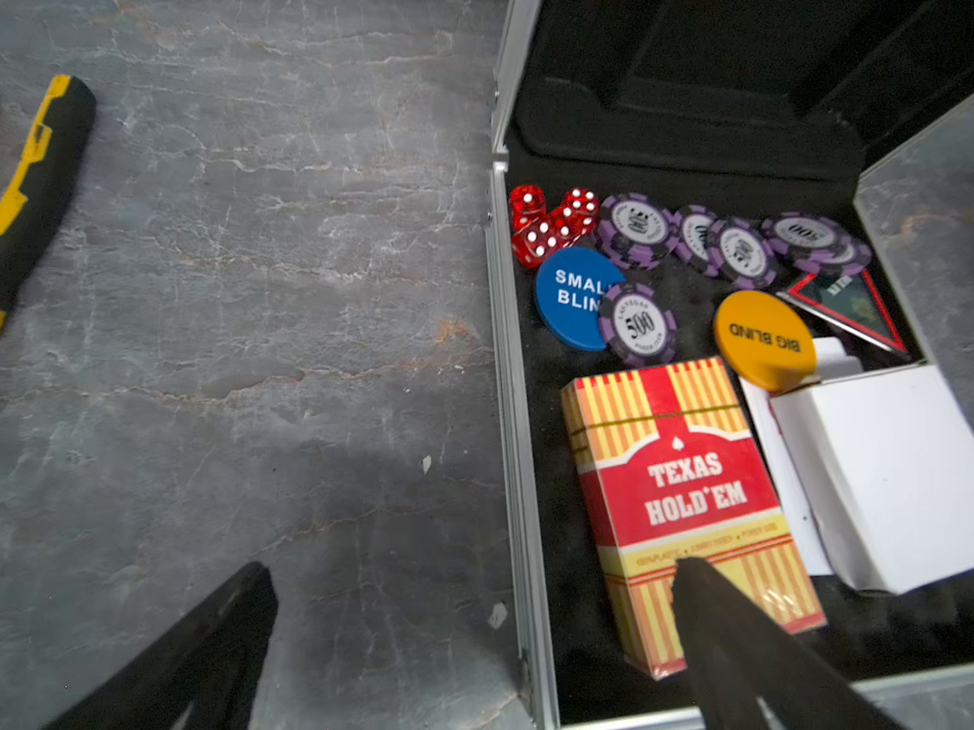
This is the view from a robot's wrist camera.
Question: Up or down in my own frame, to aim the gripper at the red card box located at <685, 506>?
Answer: down

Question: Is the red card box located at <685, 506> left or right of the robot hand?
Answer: right

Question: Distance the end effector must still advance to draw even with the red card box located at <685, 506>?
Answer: 4.3 cm

